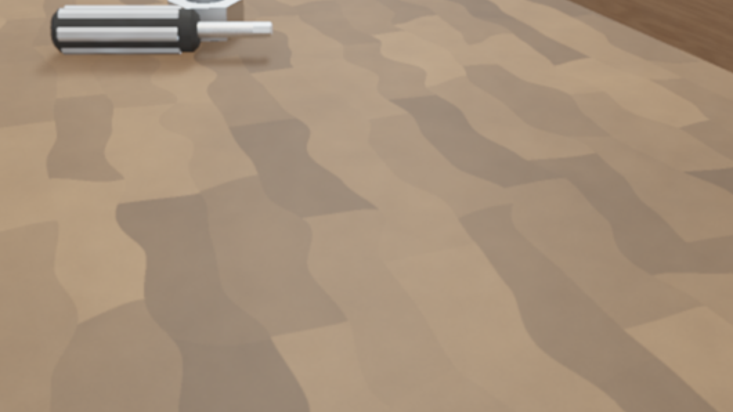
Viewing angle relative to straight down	60 deg
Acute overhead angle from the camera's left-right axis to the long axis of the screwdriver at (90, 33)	4 deg
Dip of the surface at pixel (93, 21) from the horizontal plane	54 deg
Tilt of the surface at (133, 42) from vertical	21 deg
